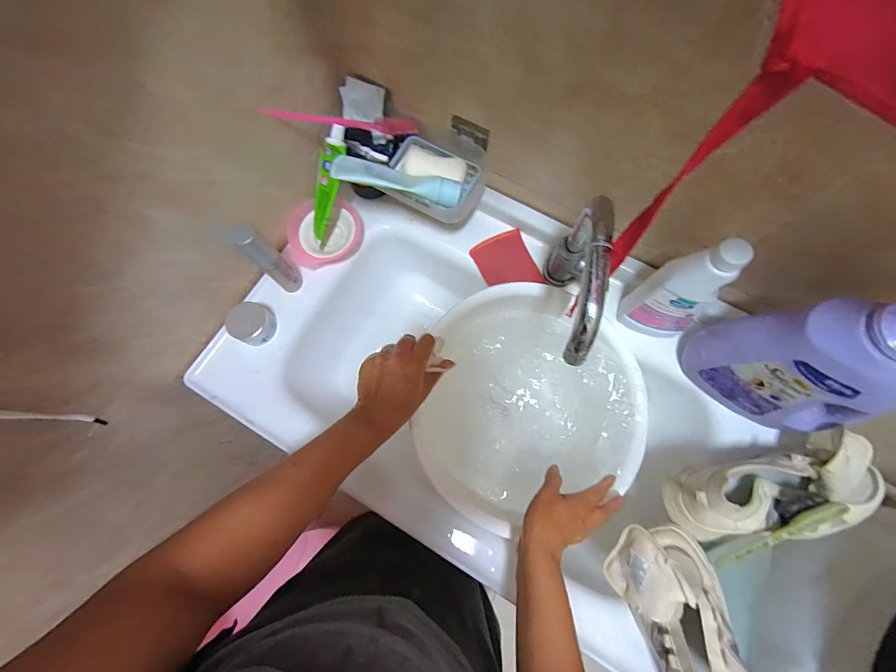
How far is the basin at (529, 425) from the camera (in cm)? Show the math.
Edges: (511, 283), (511, 539)
Actual size across the view ≈ 36.5 cm
Size in pixels = 539 − 283 = 256 px
Focal length ≈ 380 px
Depth = focal length × actual size ÷ size in pixels = 380 × 36.5 ÷ 256 = 54.2 cm
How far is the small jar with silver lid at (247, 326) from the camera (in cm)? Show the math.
Edges: (224, 323), (277, 323)
Actual size across the view ≈ 7.8 cm
Size in pixels = 277 − 224 = 53 px
Depth = focal length × actual size ÷ size in pixels = 380 × 7.8 ÷ 53 = 55.9 cm
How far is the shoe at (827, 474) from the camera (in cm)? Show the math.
Edges: (666, 514), (874, 452)
Actual size across the view ≈ 26.0 cm
Size in pixels = √((874 − 666)² + (514 − 452)²) = 217 px
Depth = focal length × actual size ÷ size in pixels = 380 × 26.0 ÷ 217 = 45.5 cm
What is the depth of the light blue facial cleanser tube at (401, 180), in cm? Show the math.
Edges: (332, 164), (460, 196)
Actual size across the view ≈ 17.9 cm
Size in pixels = √((460 − 332)² + (196 − 164)²) = 132 px
Depth = focal length × actual size ÷ size in pixels = 380 × 17.9 ÷ 132 = 51.5 cm
